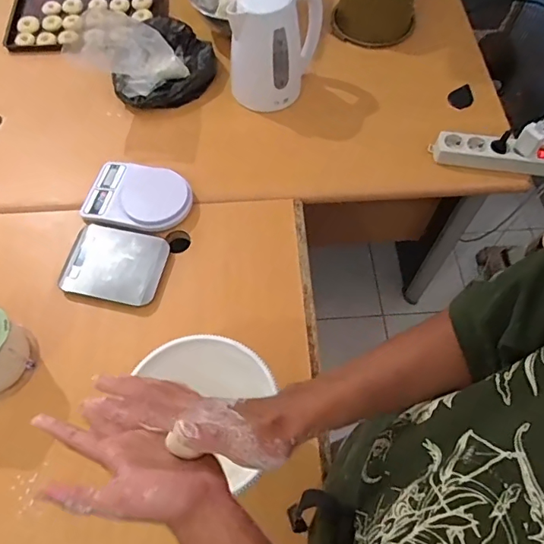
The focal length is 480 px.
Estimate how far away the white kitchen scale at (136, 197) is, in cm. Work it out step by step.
Opposite edges: (88, 191), (191, 206)
Physical size ≈ 19.9 cm
Size in the image = √((191 - 88)² + (206 - 191)²) = 104 px
Distance = focal length × physical size / size in the image = 480 × 19.9 / 104 = 91.8 cm
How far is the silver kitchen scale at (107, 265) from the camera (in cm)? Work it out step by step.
Opposite edges: (69, 254), (162, 274)
Physical size ≈ 17.1 cm
Size in the image = √((162 - 69)² + (274 - 254)²) = 95 px
Distance = focal length × physical size / size in the image = 480 × 17.1 / 95 = 86.4 cm
